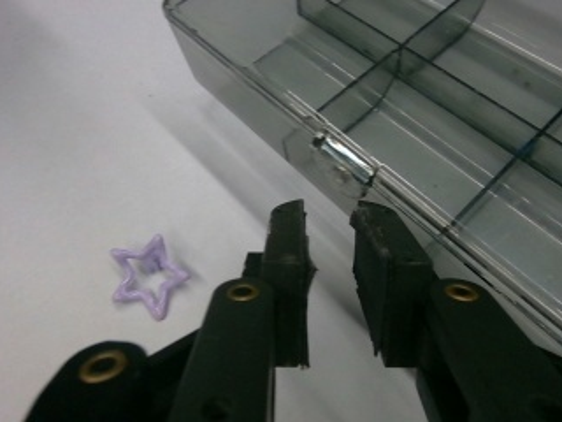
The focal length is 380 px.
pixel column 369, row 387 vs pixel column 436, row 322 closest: pixel column 436, row 322
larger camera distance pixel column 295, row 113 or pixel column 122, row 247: pixel column 122, row 247
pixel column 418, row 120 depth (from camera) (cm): 15.8
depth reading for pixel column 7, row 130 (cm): 18.7
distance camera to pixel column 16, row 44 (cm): 21.5
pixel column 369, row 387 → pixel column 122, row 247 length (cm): 10.5
